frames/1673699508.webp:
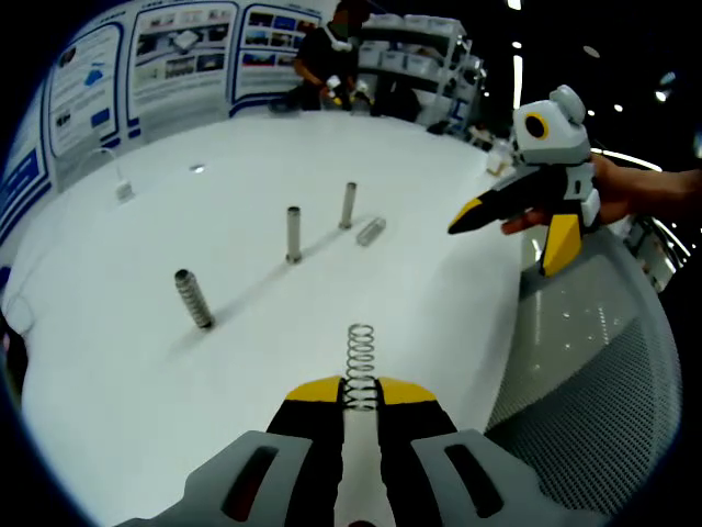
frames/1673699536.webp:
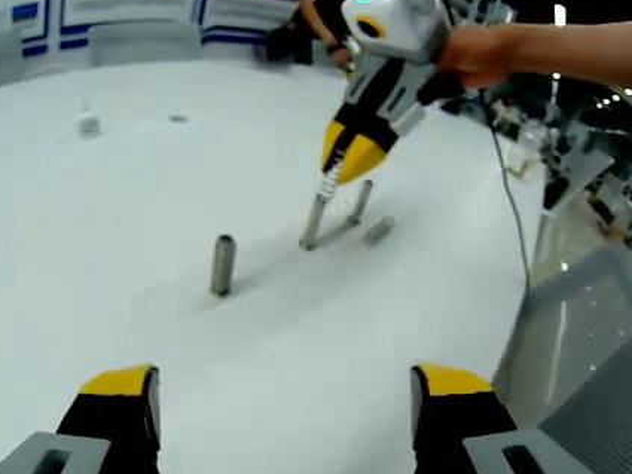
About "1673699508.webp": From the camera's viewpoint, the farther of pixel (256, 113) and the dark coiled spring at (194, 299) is pixel (256, 113).
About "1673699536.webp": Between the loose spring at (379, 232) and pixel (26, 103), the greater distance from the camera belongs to pixel (26, 103).
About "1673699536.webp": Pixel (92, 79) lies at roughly 615 mm from the camera.
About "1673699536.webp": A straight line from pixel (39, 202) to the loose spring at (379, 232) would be 399 mm long.
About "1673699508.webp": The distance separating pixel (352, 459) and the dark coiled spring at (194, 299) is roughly 149 mm.
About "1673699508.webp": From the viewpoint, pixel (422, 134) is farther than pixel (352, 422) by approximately 944 mm.
